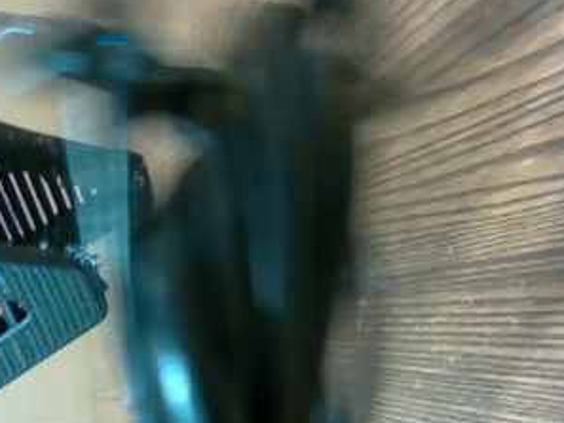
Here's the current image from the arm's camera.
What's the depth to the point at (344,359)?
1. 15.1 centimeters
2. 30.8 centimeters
2

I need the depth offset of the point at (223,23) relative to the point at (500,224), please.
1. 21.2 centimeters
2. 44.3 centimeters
1

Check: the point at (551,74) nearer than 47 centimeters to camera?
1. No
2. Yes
2

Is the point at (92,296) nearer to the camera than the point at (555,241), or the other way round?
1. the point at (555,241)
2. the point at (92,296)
2

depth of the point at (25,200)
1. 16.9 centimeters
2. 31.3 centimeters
1

